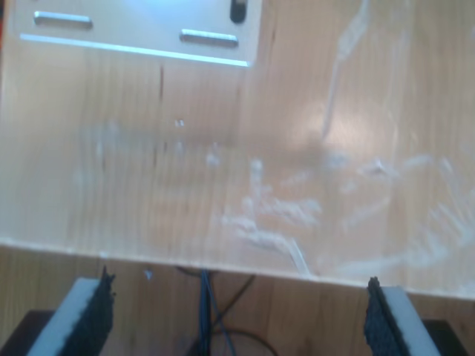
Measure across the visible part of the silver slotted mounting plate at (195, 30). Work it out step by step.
True size ≈ 12.8 cm
Opposite edges: (16, 33), (258, 33)
Size in pixels = 258 - 16 = 242 px
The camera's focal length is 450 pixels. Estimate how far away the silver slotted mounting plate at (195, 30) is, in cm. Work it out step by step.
Depth = focal length * true size / size in pixels = 450 * 12.8 / 242 = 23.8 cm
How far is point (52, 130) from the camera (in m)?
0.25
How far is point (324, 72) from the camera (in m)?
0.25
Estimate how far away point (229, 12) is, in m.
0.24
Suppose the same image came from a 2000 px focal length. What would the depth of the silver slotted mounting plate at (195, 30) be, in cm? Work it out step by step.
Depth = focal length * true size / size in pixels = 2000 * 12.8 / 242 = 105.8 cm
